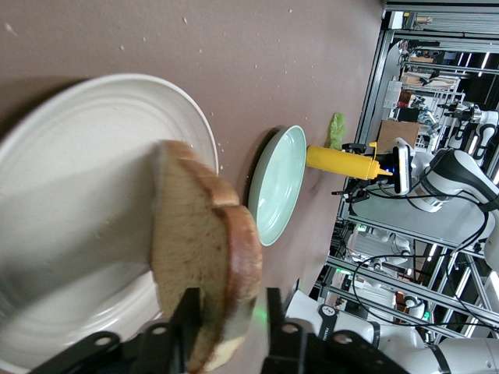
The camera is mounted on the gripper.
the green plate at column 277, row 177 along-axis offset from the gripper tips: 0.37 m.
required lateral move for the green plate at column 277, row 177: Right.
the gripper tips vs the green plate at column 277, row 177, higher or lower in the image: Lower.
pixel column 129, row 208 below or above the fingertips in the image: Above.
